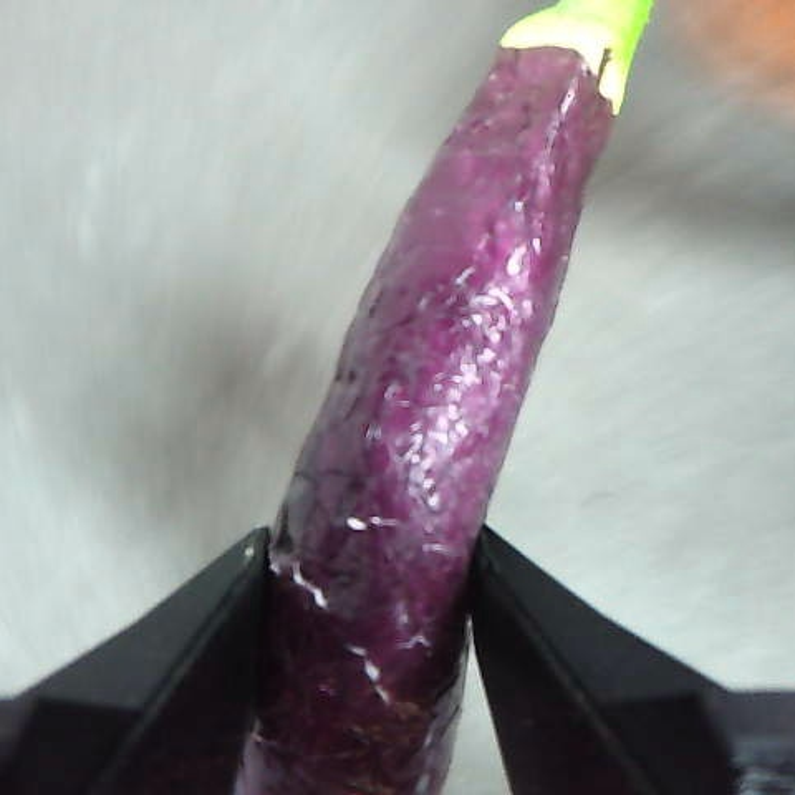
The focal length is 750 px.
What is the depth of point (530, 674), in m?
0.095
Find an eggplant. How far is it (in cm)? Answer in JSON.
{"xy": [380, 520], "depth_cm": 10.4}
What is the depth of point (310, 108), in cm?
41.5
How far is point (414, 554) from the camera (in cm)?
10.5
